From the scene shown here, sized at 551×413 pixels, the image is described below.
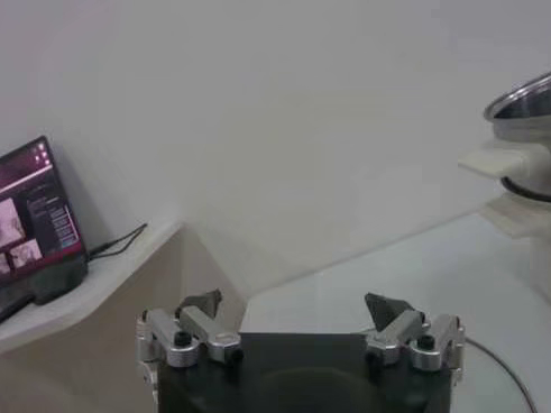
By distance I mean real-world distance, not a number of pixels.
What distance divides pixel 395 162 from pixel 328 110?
15.5cm

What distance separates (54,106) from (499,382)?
0.832 metres

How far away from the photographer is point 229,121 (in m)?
0.690

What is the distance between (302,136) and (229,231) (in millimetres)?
237

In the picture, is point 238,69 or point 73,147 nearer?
point 238,69

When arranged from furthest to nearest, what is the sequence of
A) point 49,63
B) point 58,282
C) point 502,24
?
point 49,63 > point 502,24 > point 58,282

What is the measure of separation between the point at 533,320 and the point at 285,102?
1.613ft

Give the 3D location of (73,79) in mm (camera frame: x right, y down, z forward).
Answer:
(-385, -242, 704)

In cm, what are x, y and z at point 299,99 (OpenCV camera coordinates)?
(4.3, -19.3, 66.5)

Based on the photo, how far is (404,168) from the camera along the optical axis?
26.51 inches

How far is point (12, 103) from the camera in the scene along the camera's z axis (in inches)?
28.79

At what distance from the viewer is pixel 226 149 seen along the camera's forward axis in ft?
2.310

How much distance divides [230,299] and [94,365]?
14.72 inches

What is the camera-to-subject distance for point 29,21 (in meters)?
0.686

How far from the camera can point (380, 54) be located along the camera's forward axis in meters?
0.631

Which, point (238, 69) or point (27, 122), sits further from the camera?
point (27, 122)

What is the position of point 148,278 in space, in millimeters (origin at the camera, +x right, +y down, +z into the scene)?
(-270, 154, 788)

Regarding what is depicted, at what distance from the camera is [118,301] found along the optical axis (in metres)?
0.806

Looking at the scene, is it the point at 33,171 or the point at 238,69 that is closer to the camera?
the point at 238,69

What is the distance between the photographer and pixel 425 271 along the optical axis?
1.867ft

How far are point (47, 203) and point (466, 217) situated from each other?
79.9cm

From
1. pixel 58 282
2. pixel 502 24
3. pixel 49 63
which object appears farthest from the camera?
pixel 49 63

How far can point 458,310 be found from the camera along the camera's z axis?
45.9cm
